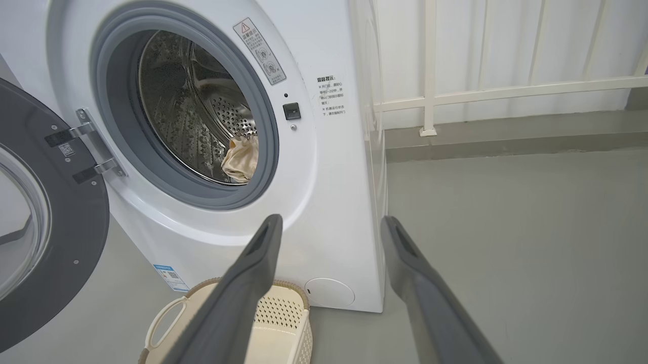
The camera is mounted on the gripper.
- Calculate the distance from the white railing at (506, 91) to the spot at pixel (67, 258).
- 1374 mm
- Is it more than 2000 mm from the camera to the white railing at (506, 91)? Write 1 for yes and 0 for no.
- 0
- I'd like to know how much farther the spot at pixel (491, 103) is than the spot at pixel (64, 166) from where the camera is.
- 642 mm
